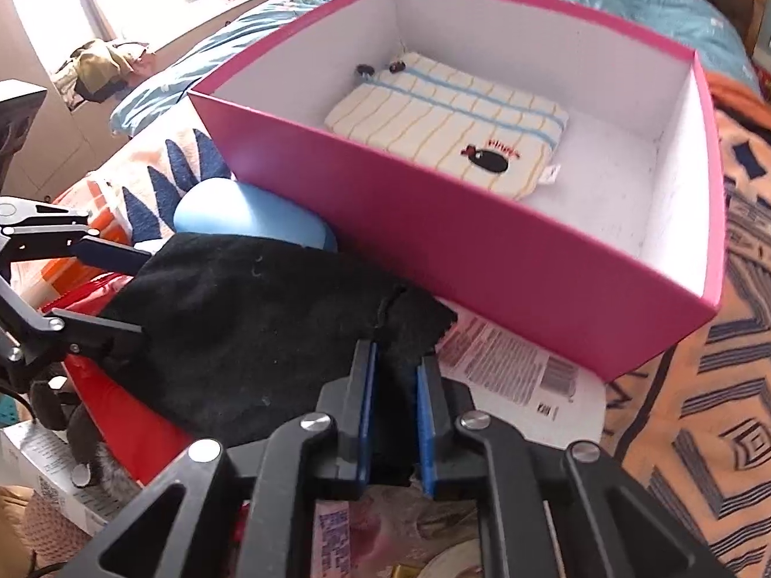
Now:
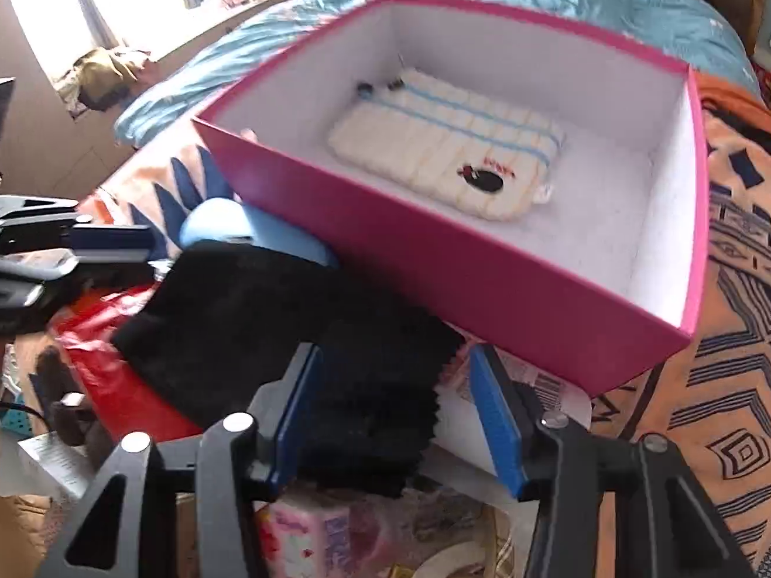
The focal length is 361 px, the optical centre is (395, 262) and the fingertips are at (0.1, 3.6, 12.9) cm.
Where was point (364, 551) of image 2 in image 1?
[363, 548]
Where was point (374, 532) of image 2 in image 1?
[375, 528]
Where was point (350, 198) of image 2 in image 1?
[356, 166]
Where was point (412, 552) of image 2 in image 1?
[416, 550]
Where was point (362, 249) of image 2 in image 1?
[366, 227]
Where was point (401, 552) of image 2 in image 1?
[404, 550]
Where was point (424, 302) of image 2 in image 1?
[428, 282]
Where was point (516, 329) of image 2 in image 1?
[526, 308]
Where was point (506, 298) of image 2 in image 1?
[520, 270]
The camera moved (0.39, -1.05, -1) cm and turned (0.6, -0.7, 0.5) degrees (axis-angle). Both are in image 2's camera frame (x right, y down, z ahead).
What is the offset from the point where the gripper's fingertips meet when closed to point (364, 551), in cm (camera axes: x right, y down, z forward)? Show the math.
Match in image 1: (363, 548)
Lens distortion: too large to triangulate
Depth ≈ 12.9 cm
Right of the camera ≈ -1.4 cm
Down from the camera ≈ 13.6 cm
Offset = (right, down, depth) - fingertips = (-1.4, 13.6, 12.9) - (0.1, 3.6, 12.9) = (-1.5, 10.0, 0.0) cm
Between the fingers? no
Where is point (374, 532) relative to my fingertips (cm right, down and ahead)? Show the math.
Match in image 1: (375, 528)
Lens distortion: too large to triangulate
Depth ≈ 13.6 cm
Right of the camera ≈ -1.0 cm
Down from the camera ≈ 12.9 cm
Offset = (right, down, depth) - fingertips = (-1.0, 12.9, 13.6) - (0.1, 3.6, 12.9) = (-1.1, 9.3, 0.7) cm
Between the fingers? no
